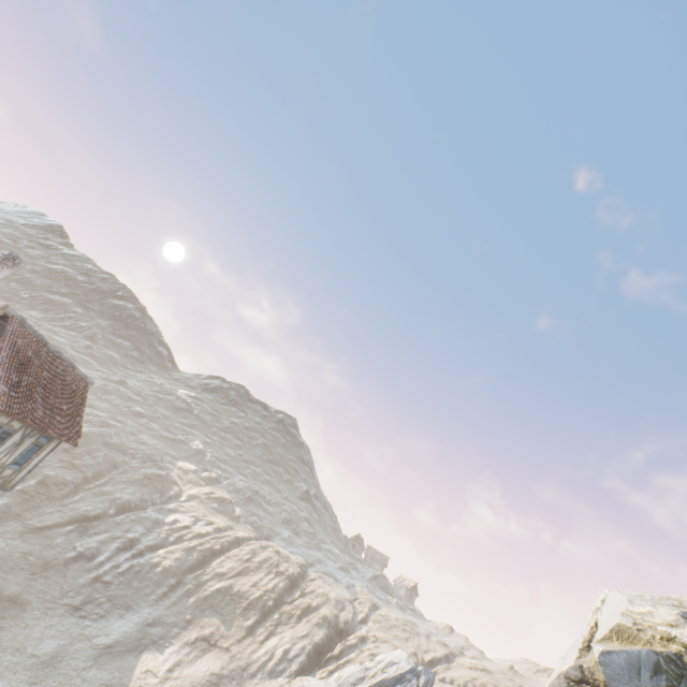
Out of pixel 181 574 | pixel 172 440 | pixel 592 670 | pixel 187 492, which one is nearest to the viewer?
pixel 592 670

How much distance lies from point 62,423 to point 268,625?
30.1 metres

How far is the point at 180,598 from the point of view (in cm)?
3272

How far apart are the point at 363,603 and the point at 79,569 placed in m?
35.8

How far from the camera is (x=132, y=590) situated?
3084cm

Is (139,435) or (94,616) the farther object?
(139,435)

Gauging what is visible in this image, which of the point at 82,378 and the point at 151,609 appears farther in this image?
the point at 151,609

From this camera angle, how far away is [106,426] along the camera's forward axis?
53281mm

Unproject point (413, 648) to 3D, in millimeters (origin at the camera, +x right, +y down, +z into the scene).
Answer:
(8181, 35535, 39969)

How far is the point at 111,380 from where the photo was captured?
7425cm

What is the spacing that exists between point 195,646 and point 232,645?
325 cm

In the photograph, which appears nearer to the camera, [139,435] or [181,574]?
[181,574]

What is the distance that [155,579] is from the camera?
32969mm

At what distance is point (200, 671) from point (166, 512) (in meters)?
20.6

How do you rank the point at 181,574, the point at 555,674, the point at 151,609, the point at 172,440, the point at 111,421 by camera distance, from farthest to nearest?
the point at 172,440, the point at 111,421, the point at 181,574, the point at 151,609, the point at 555,674

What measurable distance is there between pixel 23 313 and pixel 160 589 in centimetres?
7996

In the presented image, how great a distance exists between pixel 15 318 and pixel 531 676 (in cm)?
6987

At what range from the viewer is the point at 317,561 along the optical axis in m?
57.9

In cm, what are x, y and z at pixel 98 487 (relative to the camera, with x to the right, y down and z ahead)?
(-2892, 1702, 4050)

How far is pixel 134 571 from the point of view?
106 feet

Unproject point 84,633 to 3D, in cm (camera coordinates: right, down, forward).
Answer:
(-1919, 2149, 2542)

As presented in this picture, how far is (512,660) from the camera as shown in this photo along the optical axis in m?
59.0

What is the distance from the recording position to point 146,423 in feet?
219
